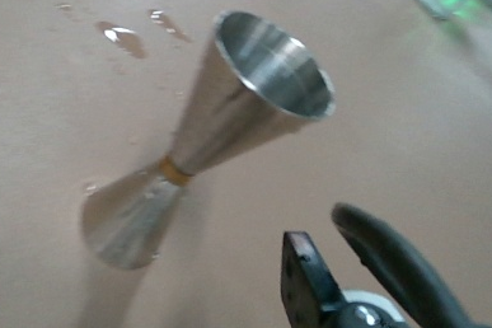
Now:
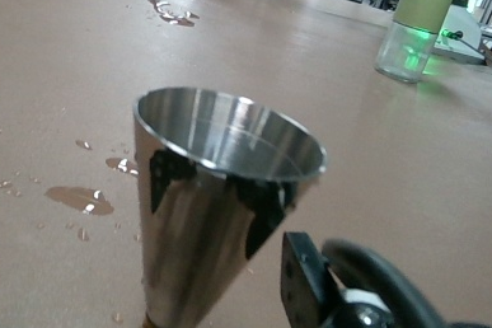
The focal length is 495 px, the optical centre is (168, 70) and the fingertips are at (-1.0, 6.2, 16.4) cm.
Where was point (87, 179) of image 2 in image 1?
[131, 23]
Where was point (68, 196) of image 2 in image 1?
[113, 33]
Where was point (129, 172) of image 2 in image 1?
[166, 28]
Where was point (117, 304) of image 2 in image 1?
[135, 130]
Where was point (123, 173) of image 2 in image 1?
[161, 27]
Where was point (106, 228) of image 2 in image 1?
[139, 69]
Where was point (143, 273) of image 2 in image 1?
[176, 128]
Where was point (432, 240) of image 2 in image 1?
[383, 162]
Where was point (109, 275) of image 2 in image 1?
[135, 107]
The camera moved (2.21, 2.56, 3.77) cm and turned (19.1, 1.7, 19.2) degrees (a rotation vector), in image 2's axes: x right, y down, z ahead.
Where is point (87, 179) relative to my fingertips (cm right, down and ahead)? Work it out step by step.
Same point in image 1: (131, 23)
Lens distortion: small
Without the rotation = (131, 23) rotated by (-19.1, -1.7, -19.2) degrees = (129, 205)
Disparity in x = 129 − 87 = 42 px
Pixels from centre = 129 − 168 = -39 px
Depth = (focal length × move right − pixels from centre × move ahead) ÷ disparity = (495 × 2.21 − (-39) × 3.77) ÷ 42 = (1093.95 − (-147.03)) ÷ 42 = 1240.98 ÷ 42 = 29.5 cm
Right of the camera = (x − centre x) × depth ÷ focal length = (87 − 168) × 29.5 ÷ 495 = -4.8 cm
Down from the camera = (y − centre y) × depth ÷ focal length = (179 − 70) × 29.5 ÷ 495 = 6.5 cm
Offset = (right, down, depth) − fingertips = (-4.8, 6.5, 29.5) − (-1.0, 6.2, 16.4) = (-3.8, 0.3, 13.1) cm
Between the fingers? no
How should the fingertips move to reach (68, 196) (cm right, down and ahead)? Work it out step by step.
Same point in image 1: (113, 33)
Lens distortion: small
Without the rotation = (113, 33) rotated by (-19.1, -1.7, -19.2) degrees = (115, 222)
Disparity in x = 115 − 68 = 47 px
Pixels from centre = 115 − 168 = -53 px
Depth = (focal length × move right − pixels from centre × move ahead) ÷ disparity = (495 × 2.21 − (-53) × 3.77) ÷ 47 = (1093.95 − (-199.81)) ÷ 47 = 1293.76 ÷ 47 = 27.5 cm
Right of the camera = (x − centre x) × depth ÷ focal length = (68 − 168) × 27.5 ÷ 495 = -5.6 cm
Down from the camera = (y − centre y) × depth ÷ focal length = (196 − 70) × 27.5 ÷ 495 = 7.0 cm
Offset = (right, down, depth) − fingertips = (-5.6, 7.0, 27.5) − (-1.0, 6.2, 16.4) = (-4.6, 0.8, 11.1) cm
Between the fingers? no
